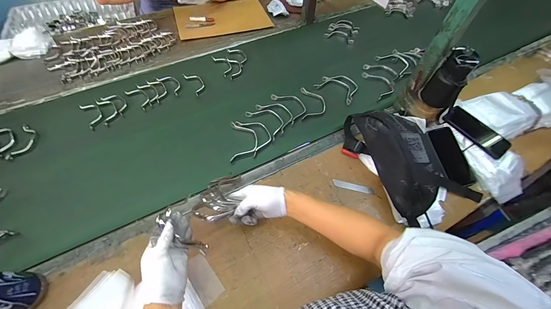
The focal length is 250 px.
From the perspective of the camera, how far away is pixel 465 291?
22.4 cm

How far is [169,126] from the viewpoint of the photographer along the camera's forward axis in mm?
715

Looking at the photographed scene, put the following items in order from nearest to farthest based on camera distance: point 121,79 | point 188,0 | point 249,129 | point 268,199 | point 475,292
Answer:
point 475,292 < point 268,199 < point 249,129 < point 121,79 < point 188,0

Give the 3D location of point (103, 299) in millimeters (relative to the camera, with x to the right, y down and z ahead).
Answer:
(-300, 253, 427)

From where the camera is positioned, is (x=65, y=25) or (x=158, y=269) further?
(x=65, y=25)

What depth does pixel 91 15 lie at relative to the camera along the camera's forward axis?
1120 millimetres

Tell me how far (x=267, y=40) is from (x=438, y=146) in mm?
663

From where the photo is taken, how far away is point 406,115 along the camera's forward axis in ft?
2.340

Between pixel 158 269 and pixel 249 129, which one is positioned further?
pixel 249 129

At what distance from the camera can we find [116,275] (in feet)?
1.464

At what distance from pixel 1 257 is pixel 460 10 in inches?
41.97

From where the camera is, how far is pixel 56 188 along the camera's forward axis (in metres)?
0.592

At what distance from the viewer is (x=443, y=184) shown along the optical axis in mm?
634

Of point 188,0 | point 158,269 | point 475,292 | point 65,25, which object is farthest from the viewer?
point 65,25

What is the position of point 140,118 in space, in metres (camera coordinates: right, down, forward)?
(-0.392, -0.106, 0.710)

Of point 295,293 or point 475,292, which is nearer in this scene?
point 475,292

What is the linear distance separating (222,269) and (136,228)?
0.696 ft

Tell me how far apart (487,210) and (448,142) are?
20.1cm

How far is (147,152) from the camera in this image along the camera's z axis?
691mm

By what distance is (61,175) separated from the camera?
609 mm

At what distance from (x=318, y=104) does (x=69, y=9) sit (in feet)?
4.329

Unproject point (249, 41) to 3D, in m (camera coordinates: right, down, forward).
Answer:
(-0.098, -0.422, 0.911)

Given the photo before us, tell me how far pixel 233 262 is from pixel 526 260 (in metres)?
0.747
